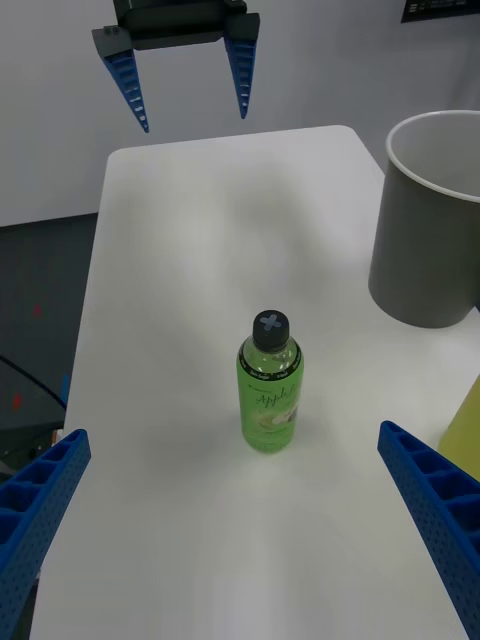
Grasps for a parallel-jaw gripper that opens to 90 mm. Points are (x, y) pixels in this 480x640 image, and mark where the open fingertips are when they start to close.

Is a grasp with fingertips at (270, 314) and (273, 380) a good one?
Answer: Yes

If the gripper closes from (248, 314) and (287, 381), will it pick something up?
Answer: Yes

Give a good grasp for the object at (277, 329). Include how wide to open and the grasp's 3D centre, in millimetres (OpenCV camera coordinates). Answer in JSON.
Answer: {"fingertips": [[233, 334], [309, 355]], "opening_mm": 70, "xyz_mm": [30, 19, 348]}

